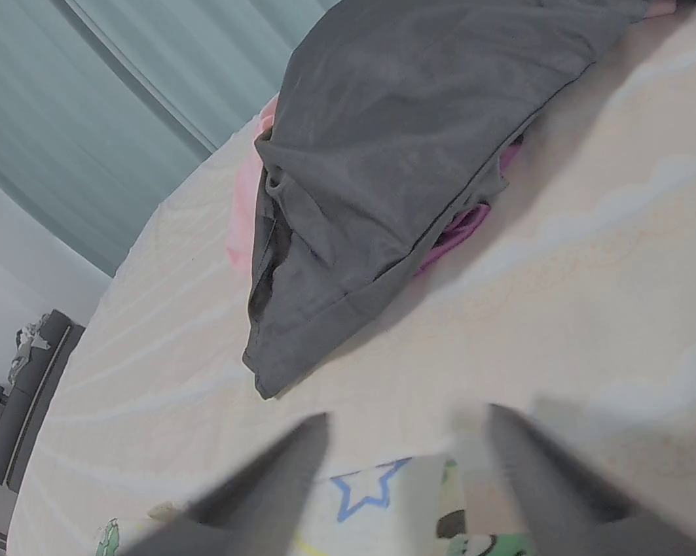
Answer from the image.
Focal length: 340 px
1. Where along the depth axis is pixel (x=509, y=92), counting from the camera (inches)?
~5.0 inches.
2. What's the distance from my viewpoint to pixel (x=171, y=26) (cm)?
~110.2 centimetres.
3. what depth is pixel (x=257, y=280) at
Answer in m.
~0.218 metres.
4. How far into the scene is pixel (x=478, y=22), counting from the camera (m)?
~0.143 metres.
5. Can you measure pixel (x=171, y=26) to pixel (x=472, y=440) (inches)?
~65.0 inches.
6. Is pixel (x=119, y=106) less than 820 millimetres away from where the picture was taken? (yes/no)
No.
